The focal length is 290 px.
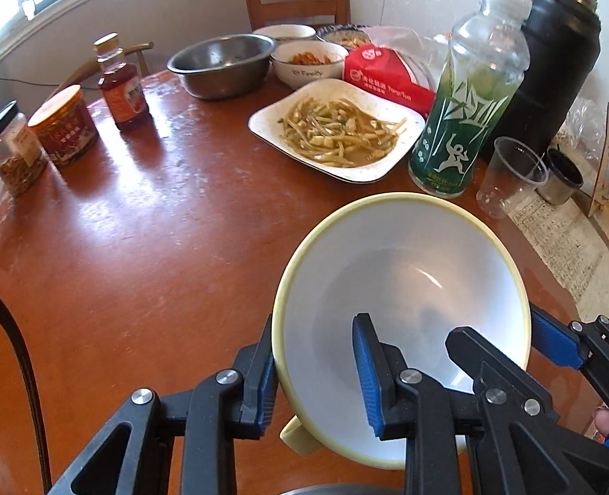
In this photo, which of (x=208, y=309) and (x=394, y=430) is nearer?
(x=394, y=430)

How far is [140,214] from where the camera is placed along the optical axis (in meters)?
0.261

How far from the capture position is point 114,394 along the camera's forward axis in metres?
0.171

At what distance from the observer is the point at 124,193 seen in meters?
0.277

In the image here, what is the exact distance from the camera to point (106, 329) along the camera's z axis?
199 mm

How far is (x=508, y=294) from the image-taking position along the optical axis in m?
0.108

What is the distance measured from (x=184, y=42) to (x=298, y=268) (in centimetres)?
126.3

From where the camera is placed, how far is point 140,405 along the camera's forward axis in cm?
6.2

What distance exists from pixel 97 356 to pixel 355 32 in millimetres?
628

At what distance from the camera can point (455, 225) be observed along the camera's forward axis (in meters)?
0.119

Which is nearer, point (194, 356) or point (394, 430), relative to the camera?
point (394, 430)

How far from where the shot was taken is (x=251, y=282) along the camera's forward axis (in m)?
0.225

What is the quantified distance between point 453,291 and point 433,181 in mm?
158

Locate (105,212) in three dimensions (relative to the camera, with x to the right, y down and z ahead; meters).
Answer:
(-0.225, -0.039, 0.263)

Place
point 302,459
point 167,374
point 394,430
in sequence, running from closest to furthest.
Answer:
point 394,430
point 302,459
point 167,374

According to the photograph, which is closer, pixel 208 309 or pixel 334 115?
pixel 208 309

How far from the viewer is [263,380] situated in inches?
3.14

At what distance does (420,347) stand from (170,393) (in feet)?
0.580

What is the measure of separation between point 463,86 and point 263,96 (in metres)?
0.285

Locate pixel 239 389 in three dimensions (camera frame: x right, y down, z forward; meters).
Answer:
(-0.020, 0.042, 0.076)

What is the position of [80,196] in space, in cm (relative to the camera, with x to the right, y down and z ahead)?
(-28.7, -6.4, 27.8)

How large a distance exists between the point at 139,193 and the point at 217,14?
108.4cm

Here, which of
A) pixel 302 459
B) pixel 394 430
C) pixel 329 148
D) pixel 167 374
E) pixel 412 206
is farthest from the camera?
pixel 329 148
